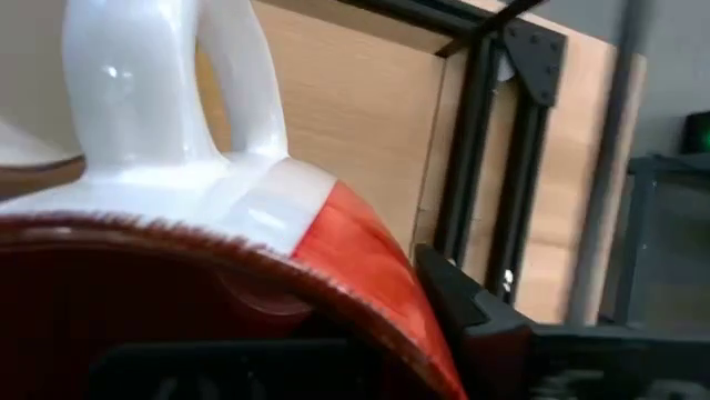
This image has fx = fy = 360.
[request] Estimate the depth separation of the point at 652,280 relative to the point at 397,200. Answer in millimeters.
[reply] 960mm
[request] Estimate the depth separation of the point at 417,187 relative to the point at 208,250. Answer in millimeters.
[reply] 196mm
[request] Estimate the depth separation of the point at 341,127 relative to the point at 90,36. Answer in millimeters.
[reply] 167mm
[request] Can you estimate how far the point at 397,200 is from the point at 417,187 (millimeters)?
[reply] 17mm
